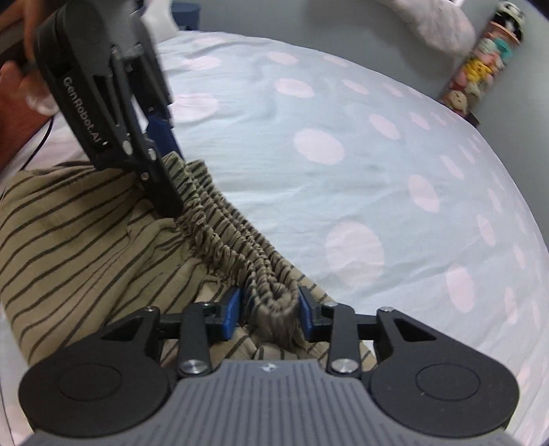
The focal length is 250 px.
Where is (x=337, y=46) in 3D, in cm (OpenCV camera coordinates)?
(41.3, -109.7, 123.1)

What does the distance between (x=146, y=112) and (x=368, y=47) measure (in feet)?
5.443

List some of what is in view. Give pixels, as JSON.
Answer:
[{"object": "olive striped garment", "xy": [69, 233]}]

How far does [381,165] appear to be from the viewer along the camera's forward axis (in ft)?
1.133

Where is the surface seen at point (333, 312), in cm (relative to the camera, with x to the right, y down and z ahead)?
(2.5, 3.2, 9.5)

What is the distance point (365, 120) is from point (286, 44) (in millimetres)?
348

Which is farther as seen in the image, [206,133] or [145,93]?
[206,133]

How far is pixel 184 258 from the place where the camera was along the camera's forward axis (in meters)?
0.159

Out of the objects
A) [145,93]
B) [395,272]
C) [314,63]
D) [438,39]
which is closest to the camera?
[145,93]

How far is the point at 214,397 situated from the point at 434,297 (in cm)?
29.3

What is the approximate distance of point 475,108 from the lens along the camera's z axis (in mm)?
1421

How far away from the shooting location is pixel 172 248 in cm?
15.8

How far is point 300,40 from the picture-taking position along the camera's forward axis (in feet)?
3.896

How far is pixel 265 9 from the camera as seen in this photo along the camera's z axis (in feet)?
3.288

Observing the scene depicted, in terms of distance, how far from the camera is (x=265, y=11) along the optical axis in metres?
1.012

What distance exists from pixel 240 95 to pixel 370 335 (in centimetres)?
35.9

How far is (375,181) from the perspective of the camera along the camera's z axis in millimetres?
321

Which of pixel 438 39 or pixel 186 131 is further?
pixel 438 39
